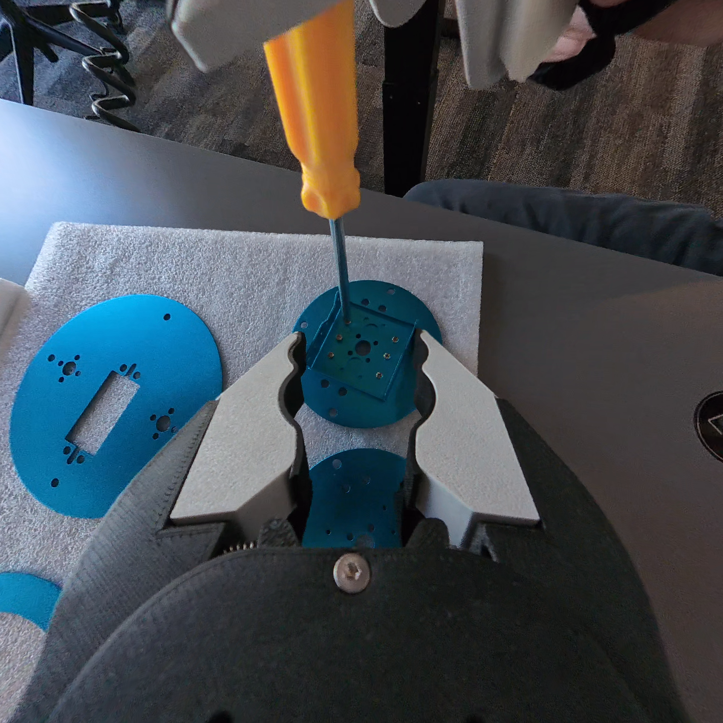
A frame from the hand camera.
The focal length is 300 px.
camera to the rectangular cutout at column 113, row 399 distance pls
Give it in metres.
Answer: 0.17 m
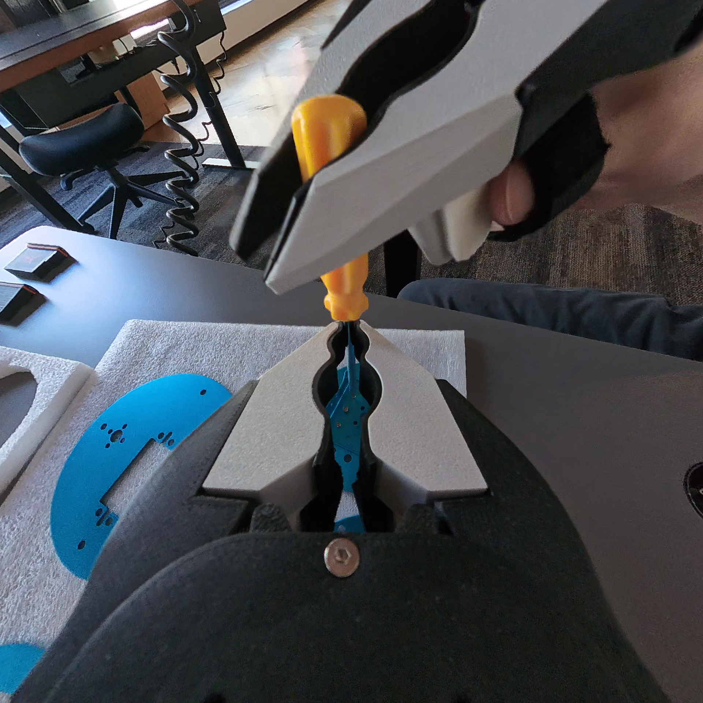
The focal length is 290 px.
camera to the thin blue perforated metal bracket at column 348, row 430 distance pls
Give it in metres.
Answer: 0.17 m
